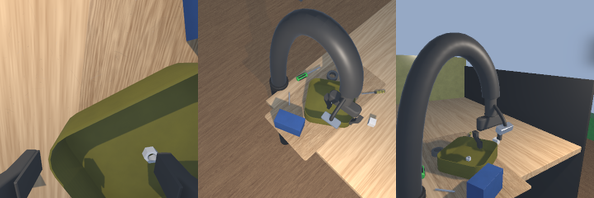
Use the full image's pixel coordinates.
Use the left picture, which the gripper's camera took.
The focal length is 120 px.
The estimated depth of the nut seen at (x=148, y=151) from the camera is 168 mm.
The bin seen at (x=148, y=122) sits 166 mm from the camera.
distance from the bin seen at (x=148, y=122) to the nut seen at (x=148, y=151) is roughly 41 mm
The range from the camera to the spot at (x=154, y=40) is 139 mm.
